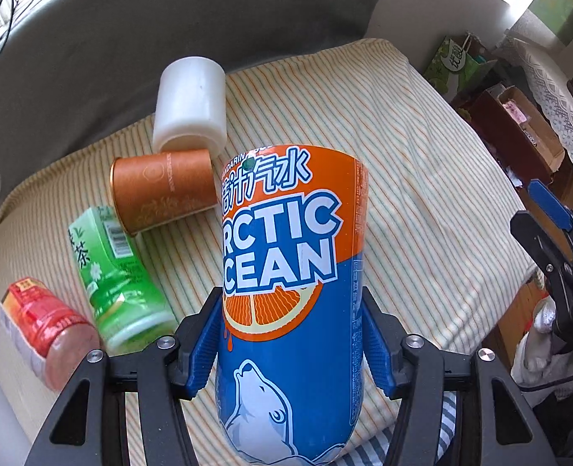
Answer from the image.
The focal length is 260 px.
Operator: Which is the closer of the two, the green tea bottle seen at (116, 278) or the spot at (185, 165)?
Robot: The green tea bottle seen at (116, 278), it seems.
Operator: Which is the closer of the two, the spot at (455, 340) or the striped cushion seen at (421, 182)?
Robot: The spot at (455, 340), it seems.
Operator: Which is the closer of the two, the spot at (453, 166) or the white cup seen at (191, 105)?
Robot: The white cup seen at (191, 105), it seems.
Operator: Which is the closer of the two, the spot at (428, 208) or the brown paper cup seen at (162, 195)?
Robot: The brown paper cup seen at (162, 195), it seems.
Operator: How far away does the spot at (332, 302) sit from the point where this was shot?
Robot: It's about 81 millimeters away.
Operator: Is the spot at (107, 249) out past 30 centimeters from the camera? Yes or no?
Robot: No
